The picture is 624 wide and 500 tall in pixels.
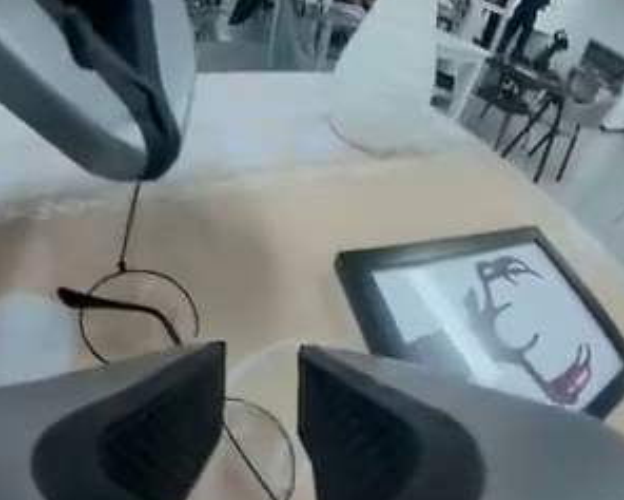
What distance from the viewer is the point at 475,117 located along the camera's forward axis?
9.038 feet

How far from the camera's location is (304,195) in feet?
0.81

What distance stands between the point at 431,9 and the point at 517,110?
102.80 inches

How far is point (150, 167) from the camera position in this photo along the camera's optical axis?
8.4 cm

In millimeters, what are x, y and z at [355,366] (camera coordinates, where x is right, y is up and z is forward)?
(13, -36, 97)

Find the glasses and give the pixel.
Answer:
(119, 304)

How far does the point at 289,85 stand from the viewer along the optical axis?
38.6cm

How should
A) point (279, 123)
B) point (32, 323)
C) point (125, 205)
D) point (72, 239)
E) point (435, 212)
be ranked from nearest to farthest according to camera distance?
point (32, 323), point (72, 239), point (125, 205), point (435, 212), point (279, 123)

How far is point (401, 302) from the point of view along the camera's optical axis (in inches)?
7.40

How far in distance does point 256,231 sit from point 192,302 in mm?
66

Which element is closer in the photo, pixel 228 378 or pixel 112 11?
pixel 112 11

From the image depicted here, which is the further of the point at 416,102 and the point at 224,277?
the point at 416,102

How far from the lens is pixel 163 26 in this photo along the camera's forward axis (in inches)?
3.57

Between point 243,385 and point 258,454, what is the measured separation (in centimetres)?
3.2

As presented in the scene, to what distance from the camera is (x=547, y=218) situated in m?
0.30

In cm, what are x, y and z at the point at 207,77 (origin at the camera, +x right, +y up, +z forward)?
(-13.5, 22.4, 35.7)

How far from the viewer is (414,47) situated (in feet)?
0.80

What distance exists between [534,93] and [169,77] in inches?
118.10
